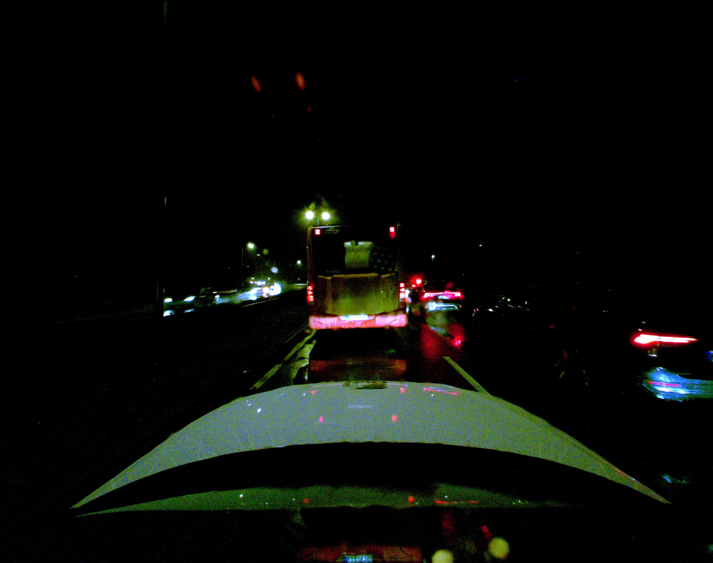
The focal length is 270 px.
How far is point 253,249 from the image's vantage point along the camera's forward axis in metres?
64.5

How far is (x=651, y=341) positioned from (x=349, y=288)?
16.8ft

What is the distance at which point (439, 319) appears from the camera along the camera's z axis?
960cm

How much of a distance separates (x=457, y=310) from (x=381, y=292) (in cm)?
576

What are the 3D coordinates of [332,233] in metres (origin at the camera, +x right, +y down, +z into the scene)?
(-0.72, -1.14, 6.65)

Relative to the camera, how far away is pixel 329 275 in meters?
7.09

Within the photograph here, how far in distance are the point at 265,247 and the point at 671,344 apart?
69.2 metres

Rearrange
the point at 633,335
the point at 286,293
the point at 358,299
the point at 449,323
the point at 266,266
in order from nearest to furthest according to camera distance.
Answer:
the point at 633,335
the point at 358,299
the point at 449,323
the point at 286,293
the point at 266,266

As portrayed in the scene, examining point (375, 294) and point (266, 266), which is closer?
point (375, 294)

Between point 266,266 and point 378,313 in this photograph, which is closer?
point 378,313

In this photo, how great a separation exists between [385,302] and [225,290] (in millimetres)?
38095

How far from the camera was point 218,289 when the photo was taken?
33783 mm

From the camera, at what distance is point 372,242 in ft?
21.9

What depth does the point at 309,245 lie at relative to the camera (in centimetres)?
668

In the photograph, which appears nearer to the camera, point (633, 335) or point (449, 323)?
point (633, 335)

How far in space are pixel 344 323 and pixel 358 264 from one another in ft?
4.86

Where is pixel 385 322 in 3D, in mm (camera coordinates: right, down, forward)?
(600, 1040, 6653)

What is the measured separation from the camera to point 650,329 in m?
2.85

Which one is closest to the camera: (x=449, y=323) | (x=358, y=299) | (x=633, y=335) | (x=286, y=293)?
(x=633, y=335)

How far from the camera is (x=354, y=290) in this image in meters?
6.65

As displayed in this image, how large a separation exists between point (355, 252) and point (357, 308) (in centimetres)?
139

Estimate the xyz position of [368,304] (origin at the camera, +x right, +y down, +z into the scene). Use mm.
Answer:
(168, 607, 6638)

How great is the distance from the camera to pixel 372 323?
6.63m
